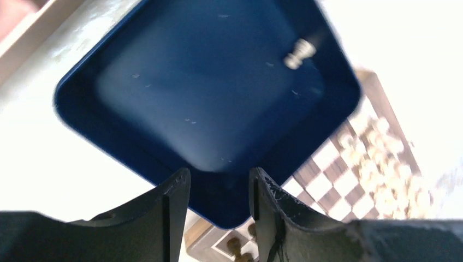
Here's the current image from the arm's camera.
- the dark blue tray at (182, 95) or the chessboard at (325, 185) closer to end-of-arm tool: dark blue tray
